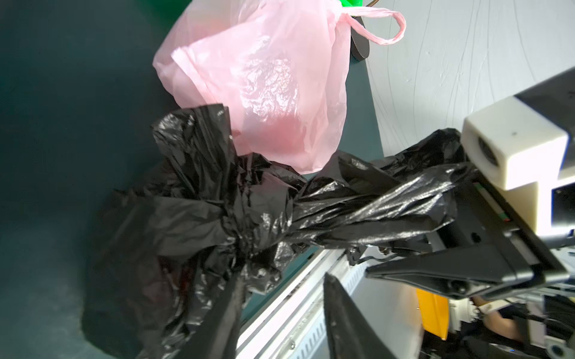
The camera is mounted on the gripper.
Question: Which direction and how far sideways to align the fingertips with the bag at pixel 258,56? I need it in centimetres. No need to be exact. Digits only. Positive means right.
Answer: -2

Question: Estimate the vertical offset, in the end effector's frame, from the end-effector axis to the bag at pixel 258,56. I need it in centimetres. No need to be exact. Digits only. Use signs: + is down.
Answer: -9

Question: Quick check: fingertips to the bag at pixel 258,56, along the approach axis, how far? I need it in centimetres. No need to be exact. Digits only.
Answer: 13

